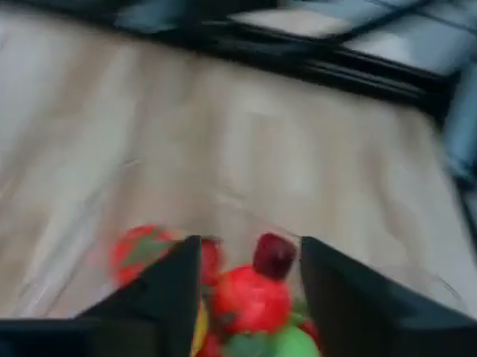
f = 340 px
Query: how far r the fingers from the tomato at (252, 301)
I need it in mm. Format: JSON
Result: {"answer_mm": 150}
